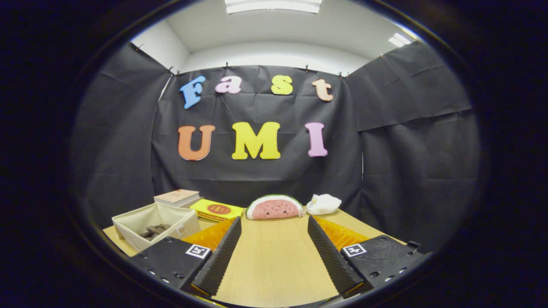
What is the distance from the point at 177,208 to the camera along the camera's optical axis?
346mm

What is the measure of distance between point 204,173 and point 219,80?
0.97m

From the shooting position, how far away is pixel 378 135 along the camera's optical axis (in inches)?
33.46

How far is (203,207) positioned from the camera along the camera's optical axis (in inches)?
24.31

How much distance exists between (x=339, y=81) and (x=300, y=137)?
2.903 ft

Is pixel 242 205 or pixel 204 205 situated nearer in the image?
pixel 204 205

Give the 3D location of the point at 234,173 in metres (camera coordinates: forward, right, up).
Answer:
(0.979, -0.321, -0.140)

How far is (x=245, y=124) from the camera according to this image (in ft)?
3.36

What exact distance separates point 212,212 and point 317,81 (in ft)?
4.80

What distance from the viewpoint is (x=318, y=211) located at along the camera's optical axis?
678mm

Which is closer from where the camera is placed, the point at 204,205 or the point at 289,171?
the point at 204,205

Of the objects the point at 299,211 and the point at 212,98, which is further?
the point at 212,98

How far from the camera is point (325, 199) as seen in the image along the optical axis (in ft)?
2.31

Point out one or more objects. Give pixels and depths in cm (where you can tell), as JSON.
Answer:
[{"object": "wooden table", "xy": [274, 261]}, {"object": "watermelon-slice plush", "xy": [274, 208], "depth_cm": 66.6}, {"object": "book", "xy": [177, 197], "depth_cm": 60.0}, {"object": "flat yellow box", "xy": [216, 210], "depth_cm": 62.5}, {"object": "white plush toy", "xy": [323, 204], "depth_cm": 67.7}, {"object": "open beige fabric storage box", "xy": [141, 222]}]

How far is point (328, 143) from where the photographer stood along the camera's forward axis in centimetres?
106.5

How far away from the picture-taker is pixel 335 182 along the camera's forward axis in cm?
103.7

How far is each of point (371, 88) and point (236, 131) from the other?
1227mm

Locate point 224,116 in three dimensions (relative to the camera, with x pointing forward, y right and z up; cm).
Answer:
(100.8, -42.4, 36.3)
